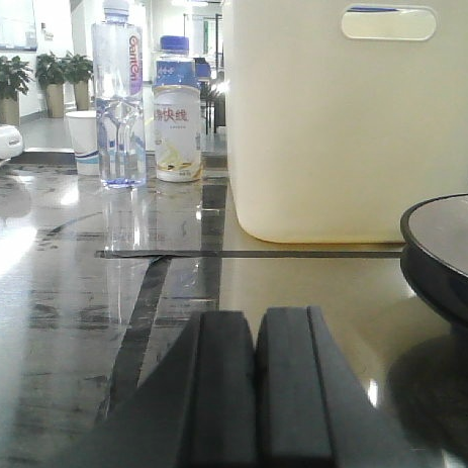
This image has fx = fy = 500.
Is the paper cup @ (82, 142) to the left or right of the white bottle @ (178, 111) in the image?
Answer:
left
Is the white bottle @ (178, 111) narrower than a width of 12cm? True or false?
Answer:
true
